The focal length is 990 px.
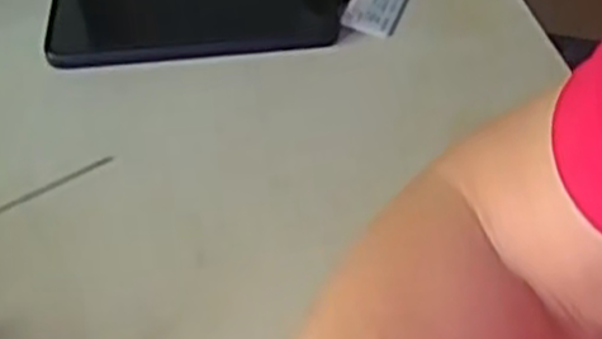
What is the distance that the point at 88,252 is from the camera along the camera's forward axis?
1.601 feet

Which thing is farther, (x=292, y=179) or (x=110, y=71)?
(x=110, y=71)

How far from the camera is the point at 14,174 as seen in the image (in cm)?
51.6

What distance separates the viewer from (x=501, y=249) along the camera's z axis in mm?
374

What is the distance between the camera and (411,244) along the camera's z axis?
38.1 centimetres

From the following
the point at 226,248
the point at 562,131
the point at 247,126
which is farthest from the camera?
the point at 247,126

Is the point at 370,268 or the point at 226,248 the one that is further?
the point at 226,248

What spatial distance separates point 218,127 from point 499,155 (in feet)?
0.652

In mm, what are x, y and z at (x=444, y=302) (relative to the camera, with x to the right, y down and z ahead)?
(53, 50, 367)

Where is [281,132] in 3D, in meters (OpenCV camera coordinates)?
(-0.010, -0.020, 0.536)

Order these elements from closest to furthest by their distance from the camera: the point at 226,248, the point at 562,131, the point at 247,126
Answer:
1. the point at 562,131
2. the point at 226,248
3. the point at 247,126

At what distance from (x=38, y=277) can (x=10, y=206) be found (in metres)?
0.050

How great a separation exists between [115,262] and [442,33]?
0.224 m

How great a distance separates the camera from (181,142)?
21.18 inches

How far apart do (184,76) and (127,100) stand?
3.4cm

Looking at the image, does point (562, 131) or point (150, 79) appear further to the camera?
point (150, 79)

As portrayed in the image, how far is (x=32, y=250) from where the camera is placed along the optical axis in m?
0.489

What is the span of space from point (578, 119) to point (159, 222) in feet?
0.771

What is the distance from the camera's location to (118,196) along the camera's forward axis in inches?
20.28

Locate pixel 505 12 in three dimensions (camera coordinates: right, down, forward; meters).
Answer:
(0.125, -0.096, 0.593)

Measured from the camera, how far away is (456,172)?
0.395m

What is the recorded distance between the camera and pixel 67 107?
1.807 ft

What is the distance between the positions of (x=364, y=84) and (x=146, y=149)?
0.403 feet
